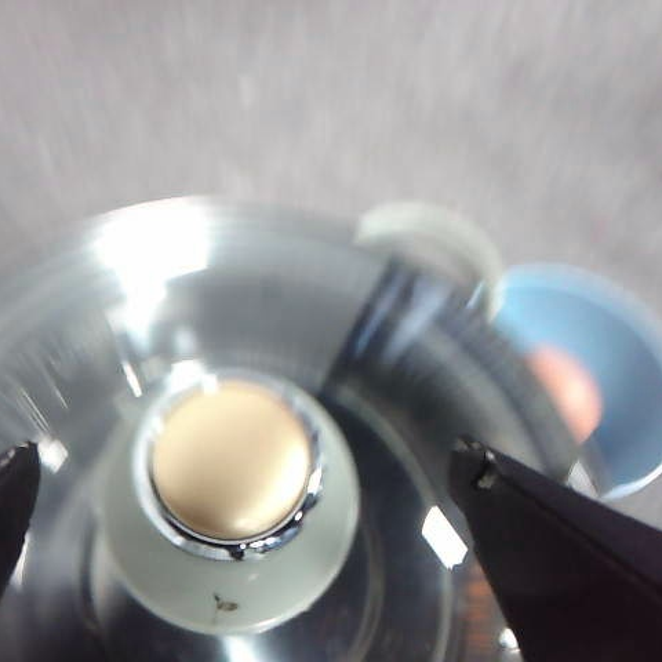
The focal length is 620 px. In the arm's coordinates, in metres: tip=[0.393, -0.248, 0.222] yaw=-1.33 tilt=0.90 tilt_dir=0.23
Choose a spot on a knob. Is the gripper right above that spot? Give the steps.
Knob: at (233, 462)
Where the gripper would land: (247, 482)
Gap right in the image ≈ -0.003 m
Gap up in the image ≈ 0.005 m
Image right, in the arm's axes = (cos(yaw), sin(yaw)) = (cos(-1.33), sin(-1.33)) = (0.238, -0.971)
Image up, in the arm's axes = (-sin(yaw), cos(yaw)) = (0.971, 0.238)
Move = gap right × image right + gap up × image up = -0.003 × (0.238, -0.971) + 0.005 × (0.971, 0.238) = (0.004, 0.004) m
Goal = tip + move = (0.393, -0.248) + (0.004, 0.004) = (0.397, -0.244) m
Distance to move = √(0.004² + 0.004²) = 0.006 m
Lined up (within 0.02 m)? 0.006 < 0.02, so yes
